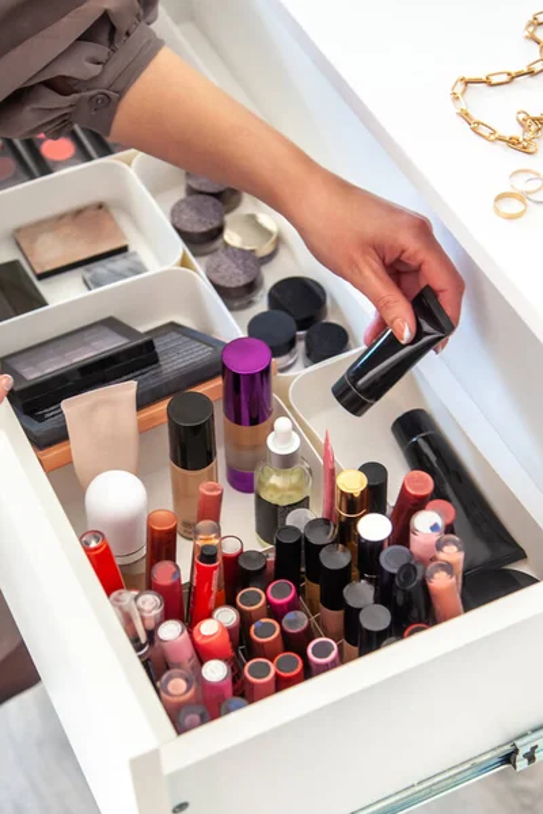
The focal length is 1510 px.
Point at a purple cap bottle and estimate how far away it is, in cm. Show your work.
Pixel: (246, 409)
Edge pixels: (243, 491), (249, 337)
Apparent span = √((249 - 243)² + (491 - 337)²) = 154 px
True span ≈ 10.4 cm
Distance = focal length · true span / apparent span = 1510 · 10.4 / 154 = 102.0 cm
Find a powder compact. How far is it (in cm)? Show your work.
Pixel: (71, 240)
Edge pixels: (22, 251), (120, 228)
Apparent span = √((120 - 22)² + (251 - 228)²) = 101 px
True span ≈ 8.2 cm
Distance = focal length · true span / apparent span = 1510 · 8.2 / 101 = 122.6 cm
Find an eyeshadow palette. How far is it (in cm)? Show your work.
Pixel: (152, 380)
Edge pixels: (27, 434), (223, 342)
Apparent span = √((223 - 27)² + (434 - 342)²) = 217 px
True span ≈ 15.4 cm
Distance = focal length · true span / apparent span = 1510 · 15.4 / 217 = 107.2 cm
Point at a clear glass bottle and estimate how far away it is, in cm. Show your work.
Pixel: (280, 482)
Edge pixels: (269, 544), (289, 419)
Apparent span = √((289 - 269)² + (544 - 419)²) = 127 px
True span ≈ 8.4 cm
Distance = focal length · true span / apparent span = 1510 · 8.4 / 127 = 99.9 cm
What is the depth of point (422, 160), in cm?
89.3
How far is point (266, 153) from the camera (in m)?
1.04
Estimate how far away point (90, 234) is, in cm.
124.9
